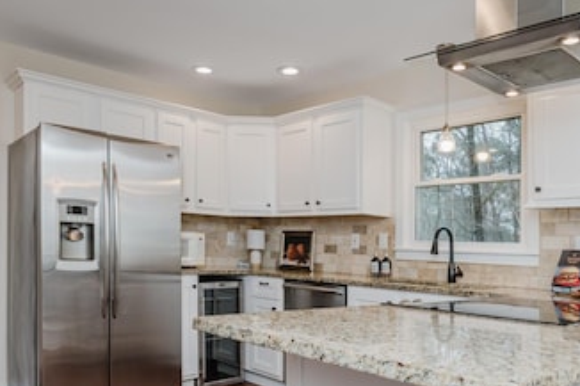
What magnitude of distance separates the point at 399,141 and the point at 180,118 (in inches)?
70.4

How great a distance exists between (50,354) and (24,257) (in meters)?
0.67

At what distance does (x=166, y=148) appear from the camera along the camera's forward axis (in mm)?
3918

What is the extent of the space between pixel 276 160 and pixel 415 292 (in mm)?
1999

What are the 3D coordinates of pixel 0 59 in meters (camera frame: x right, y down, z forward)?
(-2.05, -0.93, 3.95)

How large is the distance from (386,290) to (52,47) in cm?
290

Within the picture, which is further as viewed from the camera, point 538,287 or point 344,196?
point 344,196

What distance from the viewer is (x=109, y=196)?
3581 mm

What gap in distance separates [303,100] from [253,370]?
2513 mm

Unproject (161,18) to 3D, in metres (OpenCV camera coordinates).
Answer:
(-0.80, -1.06, 3.52)

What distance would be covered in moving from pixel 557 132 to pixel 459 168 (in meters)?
1.02

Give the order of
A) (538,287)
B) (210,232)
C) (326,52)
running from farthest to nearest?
(210,232), (326,52), (538,287)

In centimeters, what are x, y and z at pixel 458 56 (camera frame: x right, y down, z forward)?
(63, -50, 216)

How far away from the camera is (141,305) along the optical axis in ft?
12.0

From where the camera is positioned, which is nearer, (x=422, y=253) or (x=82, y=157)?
(x=82, y=157)

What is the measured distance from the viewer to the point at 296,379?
1506 mm

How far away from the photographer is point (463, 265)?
3.92m

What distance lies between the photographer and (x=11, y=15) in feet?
11.4

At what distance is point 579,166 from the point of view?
9.89ft

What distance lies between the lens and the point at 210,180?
4799 millimetres

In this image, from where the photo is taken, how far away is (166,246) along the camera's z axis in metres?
3.81

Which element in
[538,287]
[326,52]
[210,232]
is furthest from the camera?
[210,232]

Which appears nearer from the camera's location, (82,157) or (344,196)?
(82,157)
